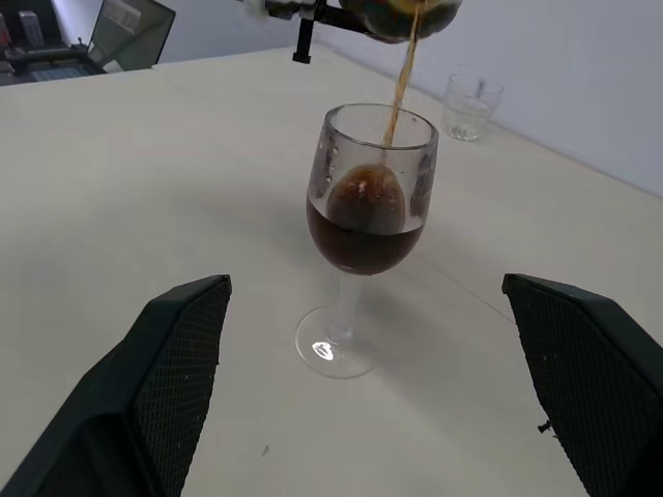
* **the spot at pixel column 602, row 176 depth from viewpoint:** 65.9 cm
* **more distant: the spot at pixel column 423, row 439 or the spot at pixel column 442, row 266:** The spot at pixel column 442, row 266
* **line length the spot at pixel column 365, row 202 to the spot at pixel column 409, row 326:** 17.8 cm
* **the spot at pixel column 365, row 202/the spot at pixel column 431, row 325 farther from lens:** The spot at pixel column 431, row 325
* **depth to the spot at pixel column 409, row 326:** 35.6 cm
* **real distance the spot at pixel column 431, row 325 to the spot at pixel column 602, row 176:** 50.0 cm
